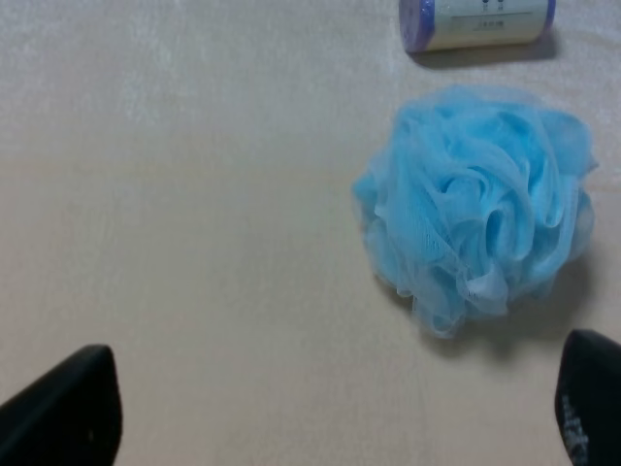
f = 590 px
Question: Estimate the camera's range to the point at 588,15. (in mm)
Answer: 572

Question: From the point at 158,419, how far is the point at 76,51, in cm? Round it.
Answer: 36

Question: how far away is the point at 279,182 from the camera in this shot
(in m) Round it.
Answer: 0.46

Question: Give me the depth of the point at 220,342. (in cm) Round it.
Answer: 38

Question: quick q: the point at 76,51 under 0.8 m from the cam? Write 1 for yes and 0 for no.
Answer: 1

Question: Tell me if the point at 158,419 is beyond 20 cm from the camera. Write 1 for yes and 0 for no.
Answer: 1

